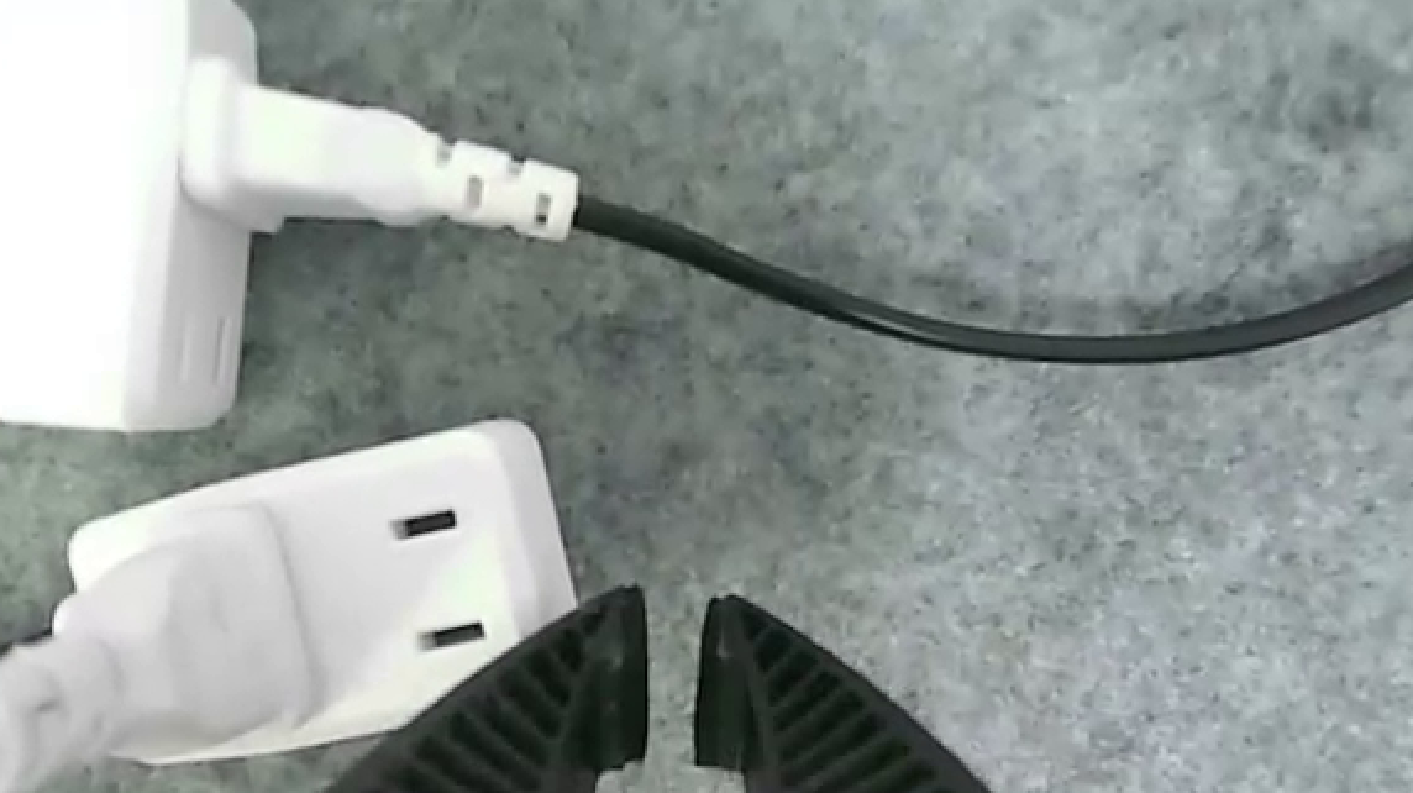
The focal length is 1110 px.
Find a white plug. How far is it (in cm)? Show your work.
Position in the image: (295, 608)
Edges: (208, 488), (269, 752)
Apparent size = sqrt((269 - 208)^2 + (752 - 488)^2) = 271 px
Physical size ≈ 2.8 cm
Depth = focal length * physical size / apparent size = 1110 * 2.8 / 271 = 11.5 cm
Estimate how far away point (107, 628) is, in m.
0.095
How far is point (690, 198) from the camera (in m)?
0.136
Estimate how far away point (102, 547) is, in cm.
11.7
